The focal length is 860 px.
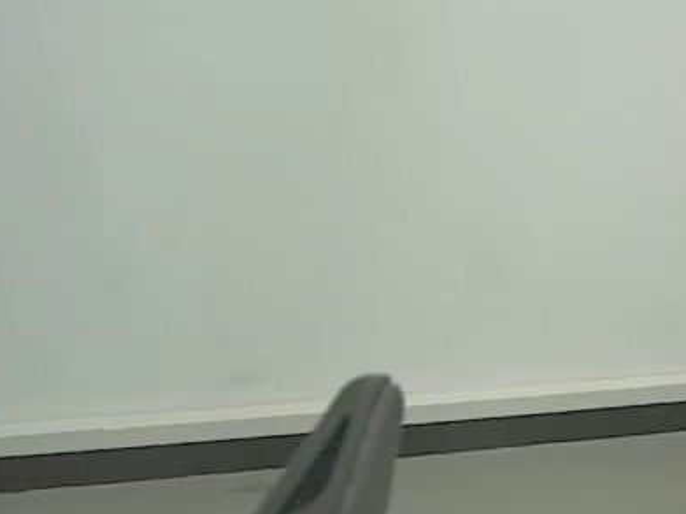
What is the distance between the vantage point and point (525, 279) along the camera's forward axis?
71.4 centimetres

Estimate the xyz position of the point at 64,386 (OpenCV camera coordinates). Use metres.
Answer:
(-0.218, 0.106, 0.747)

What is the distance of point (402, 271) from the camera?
2.309 ft

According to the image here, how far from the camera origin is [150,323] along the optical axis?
2.365ft

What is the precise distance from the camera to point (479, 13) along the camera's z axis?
1.974 ft

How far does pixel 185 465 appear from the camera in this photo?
2.598 feet

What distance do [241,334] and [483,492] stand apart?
25.5cm

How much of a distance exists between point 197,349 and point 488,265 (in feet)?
0.805

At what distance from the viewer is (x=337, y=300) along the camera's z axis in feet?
2.347

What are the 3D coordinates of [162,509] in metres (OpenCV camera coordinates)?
(-0.151, 0.217, 0.769)

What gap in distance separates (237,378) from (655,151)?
0.393 metres

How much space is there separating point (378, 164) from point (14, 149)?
242mm

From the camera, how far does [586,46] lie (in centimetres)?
61.3

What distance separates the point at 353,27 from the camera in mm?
607

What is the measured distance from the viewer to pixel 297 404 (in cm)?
76.3

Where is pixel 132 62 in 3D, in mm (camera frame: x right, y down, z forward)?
(-133, -126, 618)
